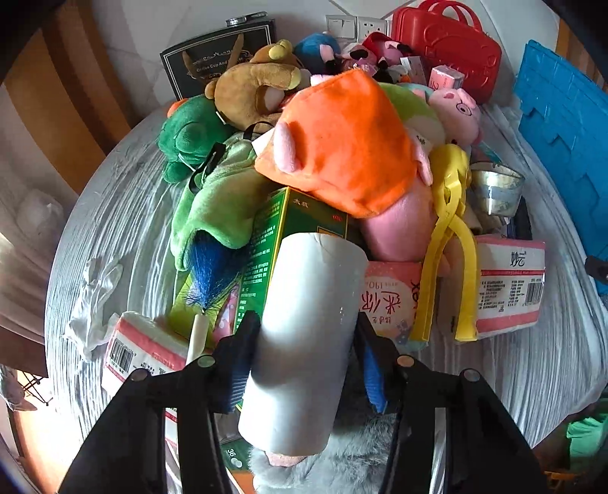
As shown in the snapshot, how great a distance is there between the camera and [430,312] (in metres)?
0.148

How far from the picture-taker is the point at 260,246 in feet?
0.509

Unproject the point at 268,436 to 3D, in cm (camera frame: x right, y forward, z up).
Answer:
(-1.5, 8.0, -7.9)

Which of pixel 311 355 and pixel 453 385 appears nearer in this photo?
pixel 453 385

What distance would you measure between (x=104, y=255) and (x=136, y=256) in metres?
0.086

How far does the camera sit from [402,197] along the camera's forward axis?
0.529 feet

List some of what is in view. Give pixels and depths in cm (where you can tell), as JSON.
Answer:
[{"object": "green box", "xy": [281, 236]}, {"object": "white cylindrical roll", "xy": [304, 342], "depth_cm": 8.9}, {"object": "orange plush", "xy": [342, 141], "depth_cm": 13.1}]

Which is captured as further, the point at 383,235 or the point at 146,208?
the point at 146,208

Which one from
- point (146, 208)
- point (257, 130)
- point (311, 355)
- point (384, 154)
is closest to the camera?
point (311, 355)

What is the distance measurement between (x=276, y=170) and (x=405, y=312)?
135 mm

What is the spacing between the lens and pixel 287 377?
8.7cm

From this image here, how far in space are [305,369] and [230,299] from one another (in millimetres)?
95

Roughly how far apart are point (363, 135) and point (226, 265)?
0.421 ft

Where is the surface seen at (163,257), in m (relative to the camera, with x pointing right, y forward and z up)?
(-0.166, 0.245, 0.000)

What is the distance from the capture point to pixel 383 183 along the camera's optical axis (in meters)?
0.150

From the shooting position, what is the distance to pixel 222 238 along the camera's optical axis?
151 millimetres

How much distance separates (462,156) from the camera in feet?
0.536

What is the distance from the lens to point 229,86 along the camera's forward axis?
205mm
